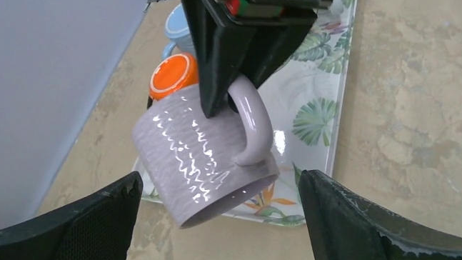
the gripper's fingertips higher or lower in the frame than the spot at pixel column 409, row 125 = Lower.
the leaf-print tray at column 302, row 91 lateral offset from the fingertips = 0.09 meters right.
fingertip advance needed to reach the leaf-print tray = 0.25 meters.
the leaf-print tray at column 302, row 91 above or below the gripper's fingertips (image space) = Above.
